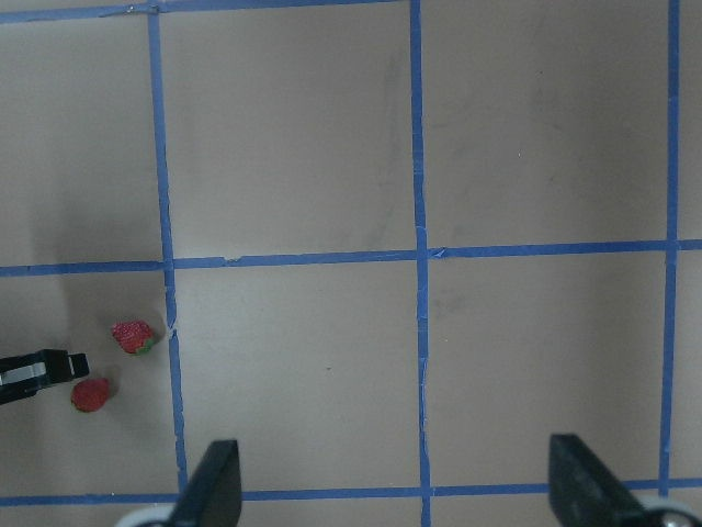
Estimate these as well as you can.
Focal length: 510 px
- Is the target, the strawberry @ (135,335), left or right of where the fingers are?
1. right
2. left
- 2.
- how far forward must the claw go to be level with the strawberry @ (135,335)
1. 67.0cm
2. 30.5cm
- 2.
